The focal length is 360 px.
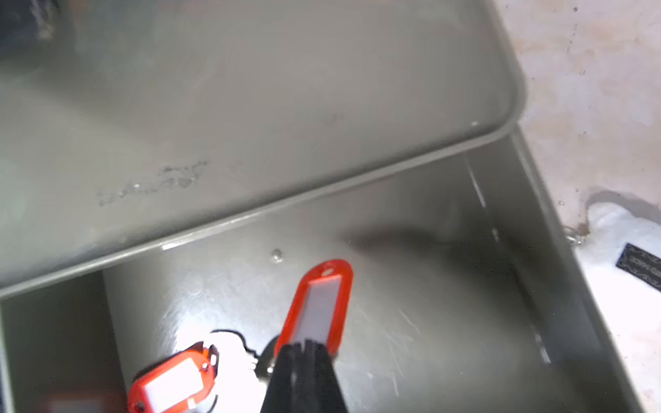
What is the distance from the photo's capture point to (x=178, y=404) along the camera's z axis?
172 mm

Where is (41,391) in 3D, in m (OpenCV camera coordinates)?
(-0.112, 0.066, 0.134)

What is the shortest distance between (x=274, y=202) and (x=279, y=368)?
0.141ft

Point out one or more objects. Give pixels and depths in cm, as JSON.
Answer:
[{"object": "white plush toy", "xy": [659, 286], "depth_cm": 25.6}, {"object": "olive drawer", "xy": [456, 347], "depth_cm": 16.3}]

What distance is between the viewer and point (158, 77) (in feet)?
0.380

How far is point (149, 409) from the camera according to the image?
173 mm

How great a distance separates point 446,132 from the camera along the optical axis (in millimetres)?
106

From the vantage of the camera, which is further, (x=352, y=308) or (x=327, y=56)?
(x=352, y=308)

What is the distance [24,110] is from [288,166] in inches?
4.17

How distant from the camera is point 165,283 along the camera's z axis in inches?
6.86

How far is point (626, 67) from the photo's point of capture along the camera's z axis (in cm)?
30.0

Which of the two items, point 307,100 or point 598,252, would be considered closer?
point 307,100

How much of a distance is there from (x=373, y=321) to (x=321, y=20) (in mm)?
118

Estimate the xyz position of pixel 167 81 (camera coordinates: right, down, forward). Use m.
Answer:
(-0.057, -0.041, 0.115)

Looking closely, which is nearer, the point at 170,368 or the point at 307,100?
the point at 307,100

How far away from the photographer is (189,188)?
114 mm

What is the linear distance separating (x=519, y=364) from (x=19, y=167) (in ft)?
0.679

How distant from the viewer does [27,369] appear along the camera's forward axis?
0.130 m
